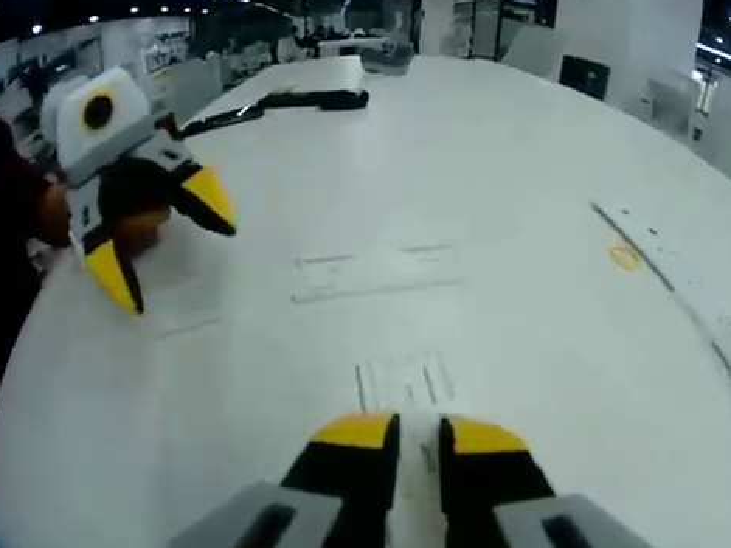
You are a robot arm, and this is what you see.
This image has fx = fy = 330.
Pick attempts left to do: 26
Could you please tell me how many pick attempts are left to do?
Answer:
26 pick attempts
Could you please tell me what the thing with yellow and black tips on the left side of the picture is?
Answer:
A robotic or hand-held gripper
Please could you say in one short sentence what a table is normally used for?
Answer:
A table is normally used as a flat surface for working at or putting things on.
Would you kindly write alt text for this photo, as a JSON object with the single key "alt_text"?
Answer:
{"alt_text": "Wide-angle view over a white tabletop with faint markings, with yellow-tipped black gripper fingers at the bottom and a similar gripper on the left."}
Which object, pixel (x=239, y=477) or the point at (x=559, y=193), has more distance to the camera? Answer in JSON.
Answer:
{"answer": "point at (x=559, y=193)"}
